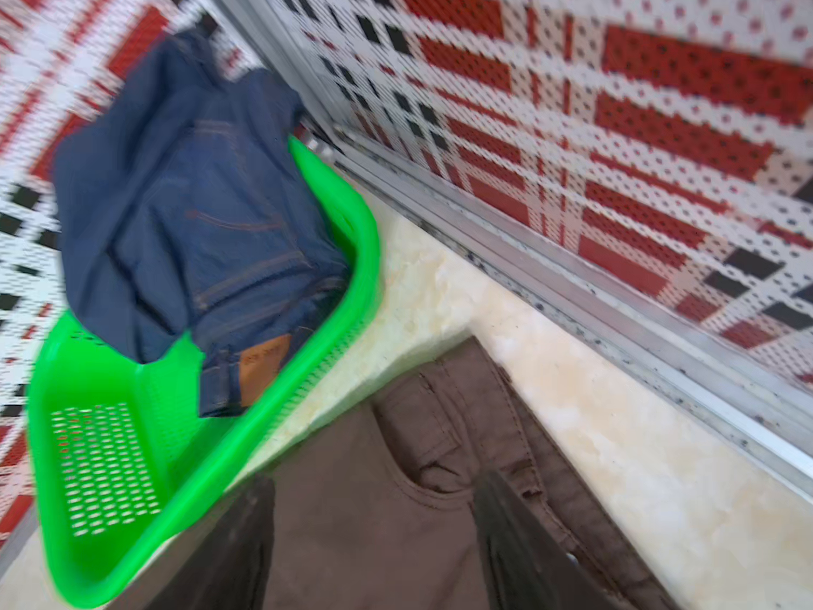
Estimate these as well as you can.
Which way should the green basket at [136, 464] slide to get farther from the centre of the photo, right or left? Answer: left
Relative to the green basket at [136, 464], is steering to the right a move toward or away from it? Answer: away from
